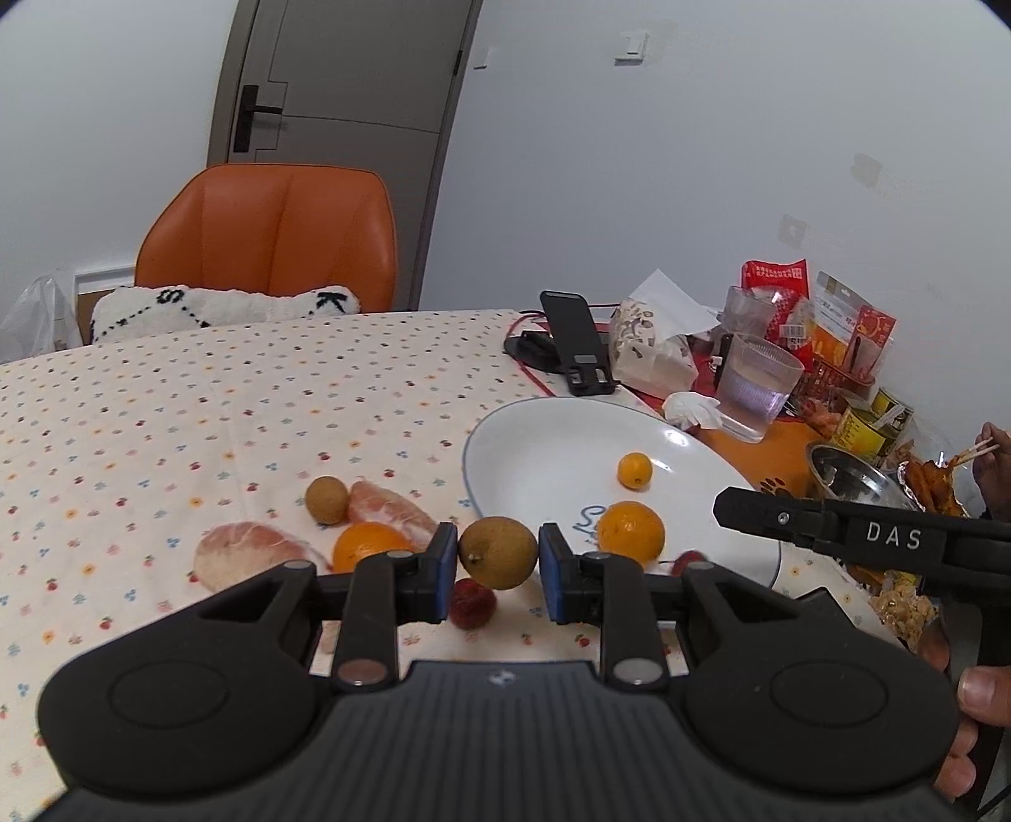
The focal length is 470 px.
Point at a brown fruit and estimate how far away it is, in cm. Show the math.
Position in the image: (496, 546)
Edge pixels: (498, 516), (498, 589)
Size in pixels = 589 − 516 = 73 px
Actual size ≈ 2.3 cm
Depth = focal length × actual size / size in pixels = 470 × 2.3 / 73 = 14.8 cm
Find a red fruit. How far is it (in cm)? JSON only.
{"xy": [472, 606], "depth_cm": 20.4}
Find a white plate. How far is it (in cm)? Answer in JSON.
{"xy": [538, 460], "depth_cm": 31.8}
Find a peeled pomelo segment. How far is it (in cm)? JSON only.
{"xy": [370, 503], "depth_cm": 24.0}
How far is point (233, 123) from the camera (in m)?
1.113
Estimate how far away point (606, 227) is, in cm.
107.4
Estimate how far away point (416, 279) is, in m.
1.854
